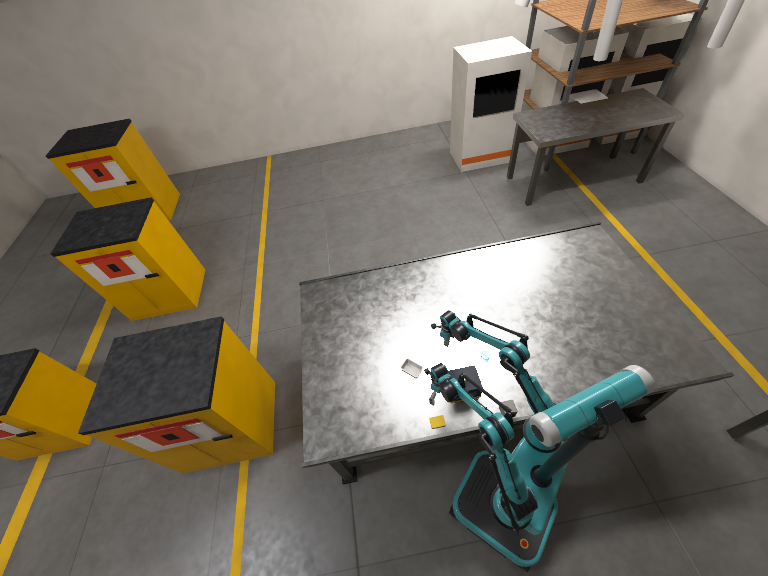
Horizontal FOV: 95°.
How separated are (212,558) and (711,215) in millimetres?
5631

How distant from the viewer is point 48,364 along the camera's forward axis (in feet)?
9.153

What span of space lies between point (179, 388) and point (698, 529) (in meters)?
3.310

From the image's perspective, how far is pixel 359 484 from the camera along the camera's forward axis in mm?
2586

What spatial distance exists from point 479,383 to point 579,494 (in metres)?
1.274

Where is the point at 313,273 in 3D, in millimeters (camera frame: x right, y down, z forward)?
(-797, -164, 3982)

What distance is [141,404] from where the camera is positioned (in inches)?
79.86

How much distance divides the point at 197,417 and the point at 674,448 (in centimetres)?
321.4

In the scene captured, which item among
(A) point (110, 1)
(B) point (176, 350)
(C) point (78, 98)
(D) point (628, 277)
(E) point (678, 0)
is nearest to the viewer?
(B) point (176, 350)

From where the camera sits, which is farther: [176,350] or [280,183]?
[280,183]

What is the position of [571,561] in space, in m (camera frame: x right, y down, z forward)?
(1.163, 1.696, 2.185)

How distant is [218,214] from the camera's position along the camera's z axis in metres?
4.898

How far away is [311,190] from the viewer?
501.1 centimetres

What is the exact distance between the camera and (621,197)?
4.200m

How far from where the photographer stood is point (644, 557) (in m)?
2.159

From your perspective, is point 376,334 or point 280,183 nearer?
point 376,334

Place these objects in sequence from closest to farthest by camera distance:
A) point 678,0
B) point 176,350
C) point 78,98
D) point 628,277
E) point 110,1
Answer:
point 176,350, point 628,277, point 678,0, point 110,1, point 78,98

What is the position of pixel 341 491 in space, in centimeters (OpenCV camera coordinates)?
(-31.0, 148.5, 257.1)

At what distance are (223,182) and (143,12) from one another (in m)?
2.095

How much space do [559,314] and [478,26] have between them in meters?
4.585

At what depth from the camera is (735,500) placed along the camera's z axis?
2.283 m

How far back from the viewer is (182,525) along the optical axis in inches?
100.31

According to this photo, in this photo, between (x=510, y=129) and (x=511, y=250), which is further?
(x=510, y=129)
